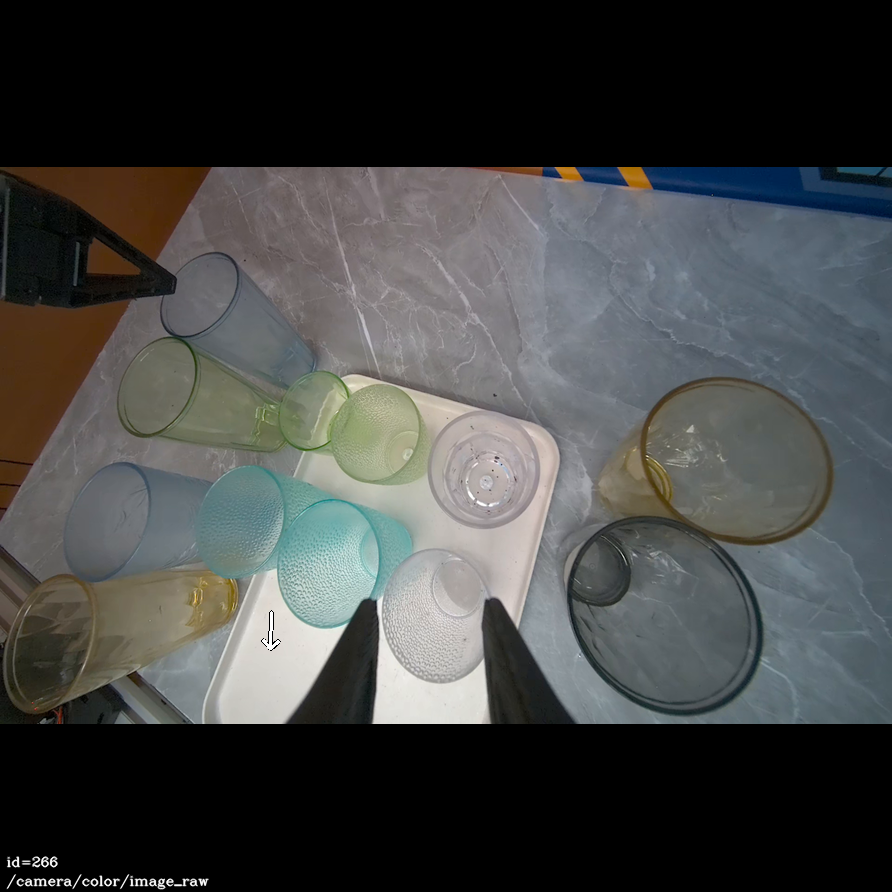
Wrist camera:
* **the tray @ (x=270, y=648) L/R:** Left
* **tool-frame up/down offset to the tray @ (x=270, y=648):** 24.5 centimeters down
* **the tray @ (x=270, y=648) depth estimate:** 32.6 centimeters
